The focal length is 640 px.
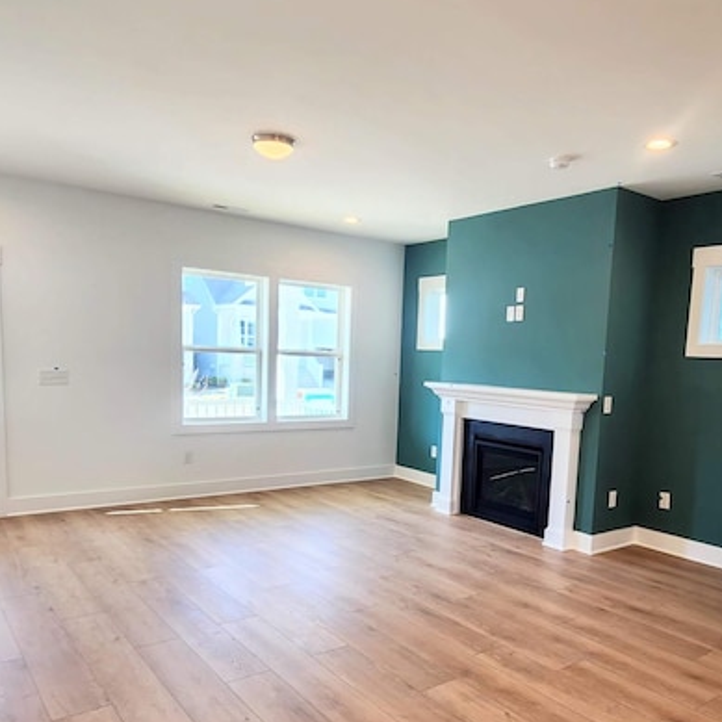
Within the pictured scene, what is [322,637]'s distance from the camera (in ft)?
10.3

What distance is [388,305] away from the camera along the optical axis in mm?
7527

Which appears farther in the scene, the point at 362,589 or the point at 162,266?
the point at 162,266

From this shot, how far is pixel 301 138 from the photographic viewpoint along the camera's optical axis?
13.3 ft

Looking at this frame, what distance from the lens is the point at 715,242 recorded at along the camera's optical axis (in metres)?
4.58

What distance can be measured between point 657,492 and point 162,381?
4.48 m

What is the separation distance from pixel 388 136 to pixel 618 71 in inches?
55.5

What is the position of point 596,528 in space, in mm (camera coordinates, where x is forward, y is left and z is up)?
(4683, -1823, -1296)

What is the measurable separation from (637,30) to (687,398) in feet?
9.70

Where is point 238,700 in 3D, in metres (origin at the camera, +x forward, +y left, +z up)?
(2.54, 0.51, -1.41)

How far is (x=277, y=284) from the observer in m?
6.77

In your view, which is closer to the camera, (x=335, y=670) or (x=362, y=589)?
(x=335, y=670)

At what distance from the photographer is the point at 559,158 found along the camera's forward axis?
4.12 m

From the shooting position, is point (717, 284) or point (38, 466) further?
point (38, 466)

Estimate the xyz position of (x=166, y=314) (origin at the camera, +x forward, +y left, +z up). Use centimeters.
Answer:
(611, 178, 39)

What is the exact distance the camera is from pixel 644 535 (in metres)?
4.87

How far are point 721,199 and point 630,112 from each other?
5.83 feet

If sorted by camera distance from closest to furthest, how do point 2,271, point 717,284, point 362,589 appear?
point 362,589, point 717,284, point 2,271

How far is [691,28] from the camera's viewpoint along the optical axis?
2506 mm

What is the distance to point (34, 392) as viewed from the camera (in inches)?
217

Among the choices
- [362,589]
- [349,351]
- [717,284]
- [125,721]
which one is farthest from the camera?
[349,351]

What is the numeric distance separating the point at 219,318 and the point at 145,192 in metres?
1.36

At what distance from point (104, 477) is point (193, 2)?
434cm
